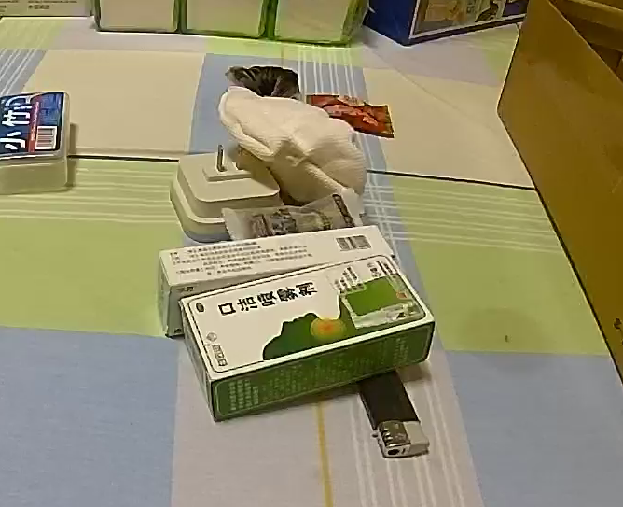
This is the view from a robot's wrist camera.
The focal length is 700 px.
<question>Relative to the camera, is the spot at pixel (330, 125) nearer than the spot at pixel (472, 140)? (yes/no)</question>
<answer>yes</answer>
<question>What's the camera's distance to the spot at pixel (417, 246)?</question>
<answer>The photo places the spot at pixel (417, 246) at a depth of 459mm.</answer>
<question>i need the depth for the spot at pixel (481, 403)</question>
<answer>From the viewpoint of this photo, the spot at pixel (481, 403) is 360mm away.</answer>
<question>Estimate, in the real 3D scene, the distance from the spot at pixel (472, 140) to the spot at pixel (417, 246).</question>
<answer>The direct distance between the spot at pixel (472, 140) and the spot at pixel (417, 246) works out to 167mm.</answer>
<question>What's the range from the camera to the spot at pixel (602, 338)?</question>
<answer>From where the picture was taken, the spot at pixel (602, 338) is about 420mm away.</answer>
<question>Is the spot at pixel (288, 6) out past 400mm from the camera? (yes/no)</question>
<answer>yes</answer>
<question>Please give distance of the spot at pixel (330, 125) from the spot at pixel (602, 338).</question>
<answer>Measured in 3D, the distance from the spot at pixel (330, 125) to the spot at pixel (602, 338) is 220mm.</answer>
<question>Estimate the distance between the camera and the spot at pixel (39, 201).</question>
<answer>The camera is separated from the spot at pixel (39, 201) by 435mm.</answer>
